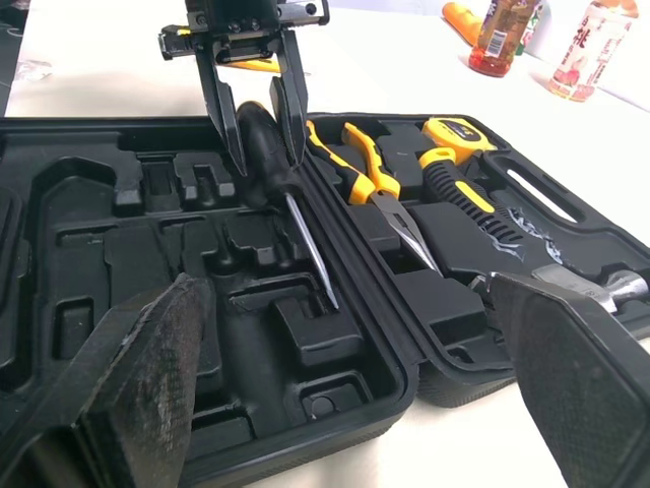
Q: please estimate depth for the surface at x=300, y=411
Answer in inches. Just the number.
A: 6.0
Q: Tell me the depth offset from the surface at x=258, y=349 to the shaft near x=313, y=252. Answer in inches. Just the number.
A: 1.2
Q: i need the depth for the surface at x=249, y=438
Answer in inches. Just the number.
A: 5.7
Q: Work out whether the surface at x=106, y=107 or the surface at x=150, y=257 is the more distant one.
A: surface at x=106, y=107
